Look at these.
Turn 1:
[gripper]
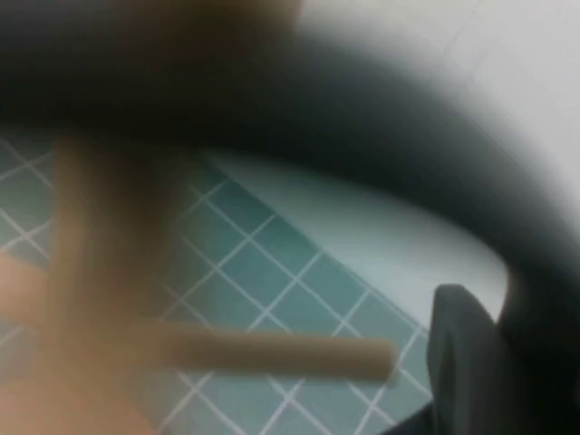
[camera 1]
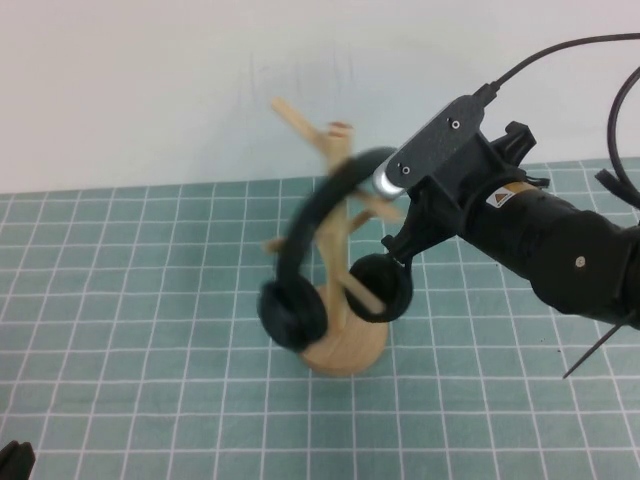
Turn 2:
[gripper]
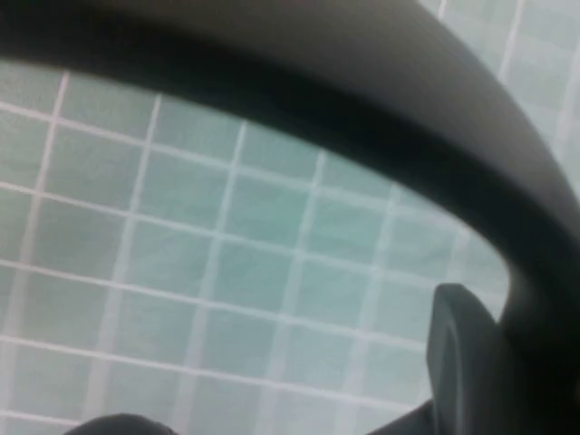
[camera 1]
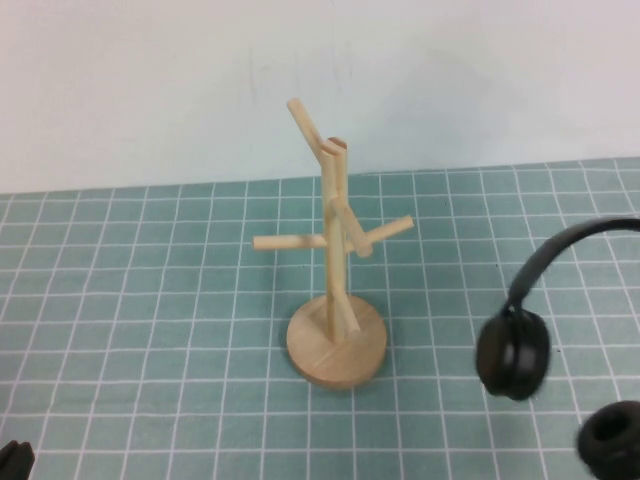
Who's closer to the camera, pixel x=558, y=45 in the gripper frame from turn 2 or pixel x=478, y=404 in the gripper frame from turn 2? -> Comparing how far pixel x=558, y=45 in the gripper frame from turn 2 and pixel x=478, y=404 in the gripper frame from turn 2 are from the camera, the nearer is pixel x=478, y=404 in the gripper frame from turn 2.
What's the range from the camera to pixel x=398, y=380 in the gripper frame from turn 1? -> Looking through the camera, pixel x=398, y=380 in the gripper frame from turn 1 is about 18.6 inches away.
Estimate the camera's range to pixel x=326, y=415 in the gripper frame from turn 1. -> The range from the camera to pixel x=326, y=415 in the gripper frame from turn 1 is 16.5 inches.
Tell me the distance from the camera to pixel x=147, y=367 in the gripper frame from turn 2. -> The camera's distance to pixel x=147, y=367 in the gripper frame from turn 2 comes out to 11.5 inches.
